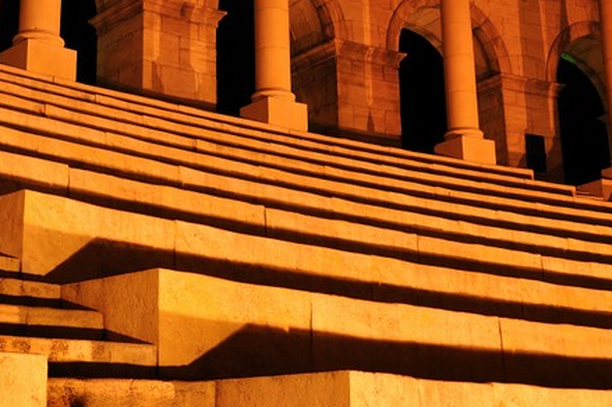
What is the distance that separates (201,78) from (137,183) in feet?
42.4

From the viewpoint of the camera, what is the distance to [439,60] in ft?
100

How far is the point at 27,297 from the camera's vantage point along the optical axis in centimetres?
494

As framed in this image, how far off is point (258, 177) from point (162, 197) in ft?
8.66

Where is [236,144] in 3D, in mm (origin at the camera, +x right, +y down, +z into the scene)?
(-767, -652, 11831)

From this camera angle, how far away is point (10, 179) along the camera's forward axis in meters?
6.29

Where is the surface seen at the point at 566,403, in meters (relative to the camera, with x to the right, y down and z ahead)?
(1.20, 0.92, 5.18)

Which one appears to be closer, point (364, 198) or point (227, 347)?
point (227, 347)

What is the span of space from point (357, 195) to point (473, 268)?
88.3 inches

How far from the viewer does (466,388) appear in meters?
4.80

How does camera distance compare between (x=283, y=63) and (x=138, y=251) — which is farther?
(x=283, y=63)

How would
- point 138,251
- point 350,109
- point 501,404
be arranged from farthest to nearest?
point 350,109
point 138,251
point 501,404

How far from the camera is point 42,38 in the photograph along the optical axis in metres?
14.5

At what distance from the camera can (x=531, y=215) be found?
1283cm

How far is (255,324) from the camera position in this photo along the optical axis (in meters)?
5.23

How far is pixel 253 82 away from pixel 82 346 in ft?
82.3

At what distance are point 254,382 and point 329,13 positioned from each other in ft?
59.6

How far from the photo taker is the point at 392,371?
18.5 feet

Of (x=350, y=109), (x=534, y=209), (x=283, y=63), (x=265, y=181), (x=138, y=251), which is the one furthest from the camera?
(x=350, y=109)

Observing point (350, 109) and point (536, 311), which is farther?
point (350, 109)

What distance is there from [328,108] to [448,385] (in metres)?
17.4

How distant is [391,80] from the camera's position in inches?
886

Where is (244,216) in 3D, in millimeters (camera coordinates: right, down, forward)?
(-435, 90, 7645)
